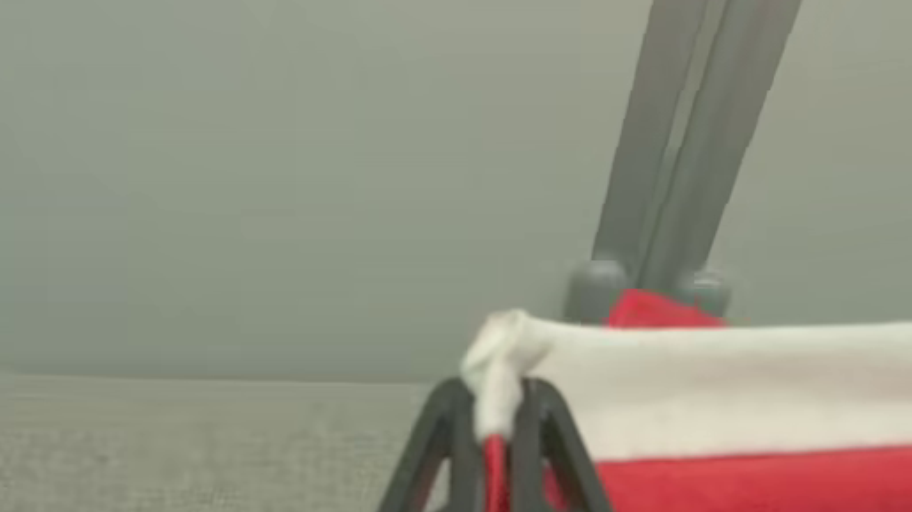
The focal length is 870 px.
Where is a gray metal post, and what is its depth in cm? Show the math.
Position in the image: (732, 16)
Edges: (649, 13), (783, 49)
Apparent size = √((783 − 649)² + (49 − 13)²) = 139 px
Physical size ≈ 7.7 cm
Distance = focal length × physical size / apparent size = 870 × 7.7 / 139 = 48.2 cm
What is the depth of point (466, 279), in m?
0.571
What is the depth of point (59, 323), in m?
0.570
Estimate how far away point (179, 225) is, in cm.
53.1
